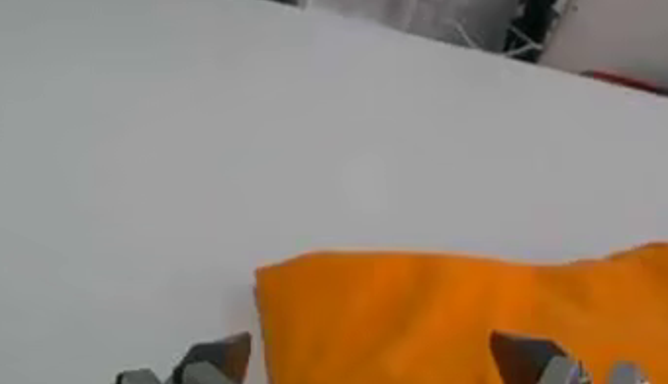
<question>Which is further into the scene, the surface at (341,375) or the surface at (286,85)?</question>
<answer>surface at (286,85)</answer>
<question>If I drew a straight line from the surface at (341,375) to the surface at (602,192), how long would it be in centimetres? A rough figure will do.</question>
<answer>30</answer>
<question>how far apart the surface at (286,85) and the surface at (216,173)
(in centimetres) A rough figure will do.</question>
<answer>13</answer>
<question>distance camera the surface at (290,169)
(in centimetres) A rough figure will do.</question>
<answer>38</answer>
